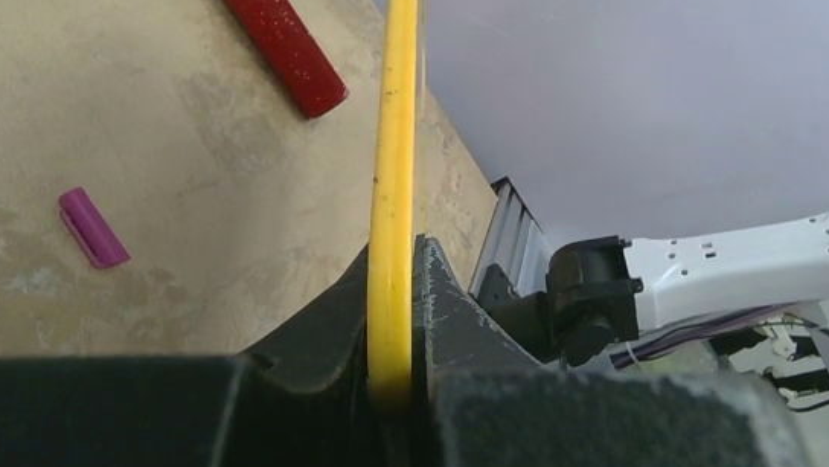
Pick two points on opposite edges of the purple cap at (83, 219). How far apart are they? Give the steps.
True span ≈ 4.1 cm
Edge pixels: (66, 193), (114, 265)
Span in pixels = √((114 − 66)² + (265 − 193)²) = 87 px
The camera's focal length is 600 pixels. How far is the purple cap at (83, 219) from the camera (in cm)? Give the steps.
Depth = focal length × true span / span in pixels = 600 × 4.1 / 87 = 28.3 cm
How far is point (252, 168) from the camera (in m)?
0.403
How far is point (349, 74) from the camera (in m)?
0.585
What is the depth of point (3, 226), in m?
0.253
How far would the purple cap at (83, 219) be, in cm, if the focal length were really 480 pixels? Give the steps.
Depth = focal length × true span / span in pixels = 480 × 4.1 / 87 = 22.6 cm
